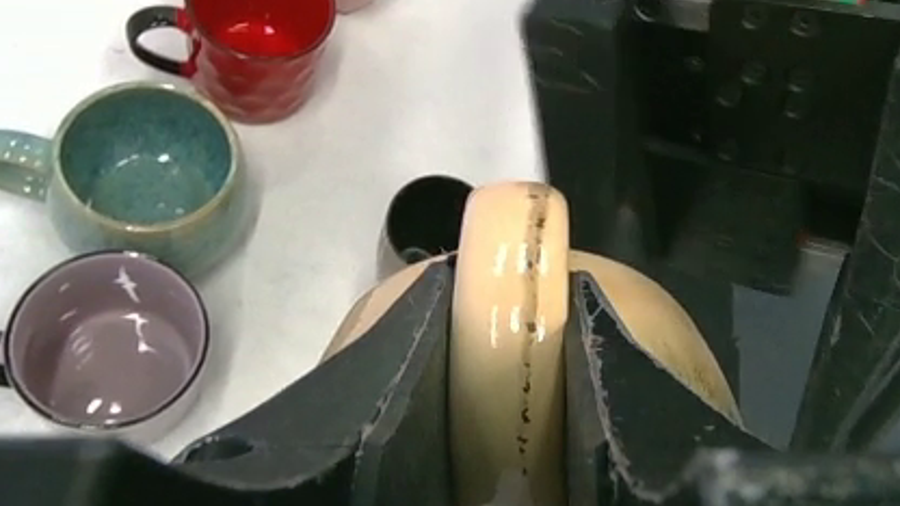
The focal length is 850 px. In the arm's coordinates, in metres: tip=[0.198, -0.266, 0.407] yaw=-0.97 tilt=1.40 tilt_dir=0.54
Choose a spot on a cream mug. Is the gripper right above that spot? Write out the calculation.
Cream mug: pixel (509, 312)
Going straight down, the gripper lands at: (512, 284)
Error right in the picture ≈ -0.008 m
Error up in the picture ≈ -0.014 m
Picture right, in the arm's axes = (cos(yaw), sin(yaw)) = (cos(-0.97), sin(-0.97)) = (0.565, -0.825)
Picture up, in the arm's axes = (-sin(yaw), cos(yaw)) = (0.825, 0.565)
Move = error right × picture right + error up × picture up = -0.008 × (0.565, -0.825) + (-0.014) × (0.825, 0.565) = (-0.016, -0.001) m
Target = tip + move = (0.198, -0.266) + (-0.016, -0.001) = (0.182, -0.267) m
Distance to move = √((-0.016)² + (-0.001)²) = 0.016 m
Lined up (within 0.02 m)? 0.016 < 0.02, so yes
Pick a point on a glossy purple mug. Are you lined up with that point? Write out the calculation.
Glossy purple mug: pixel (100, 349)
Going straight down, the gripper lands at: (512, 284)
Error right in the picture ≈ -0.120 m
Error up in the picture ≈ 0.090 m, after correcting for the viewing angle (in raw pixels, the point is below the landing spot)
Picture right, in the arm's axes = (cos(yaw), sin(yaw)) = (cos(-0.97), sin(-0.97)) = (0.565, -0.825)
Picture up, in the arm's axes = (-sin(yaw), cos(yaw)) = (0.825, 0.565)
Move = error right × picture right + error up × picture up = -0.120 × (0.565, -0.825) + 0.090 × (0.825, 0.565) = (0.006, 0.150) m
Target = tip + move = (0.198, -0.266) + (0.006, 0.150) = (0.204, -0.116) m
Distance to move = √(0.006² + 0.150²) = 0.150 m
Lined up (within 0.02 m)? 0.150 ≥ 0.02, so no
